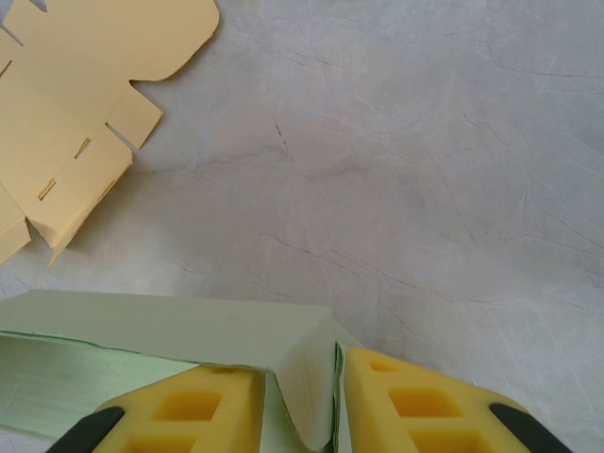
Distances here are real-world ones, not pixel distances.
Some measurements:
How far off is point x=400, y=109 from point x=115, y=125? Around 223mm.
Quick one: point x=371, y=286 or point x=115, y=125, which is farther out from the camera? It would be point x=115, y=125.
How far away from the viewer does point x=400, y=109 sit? Close to 237mm.
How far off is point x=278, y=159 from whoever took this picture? Approximately 253mm.
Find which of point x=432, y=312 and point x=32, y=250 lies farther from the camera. The more distant is point x=32, y=250.
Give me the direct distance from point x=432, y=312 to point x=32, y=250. 305mm or so.
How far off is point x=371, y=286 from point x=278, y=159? Estimated: 104mm.
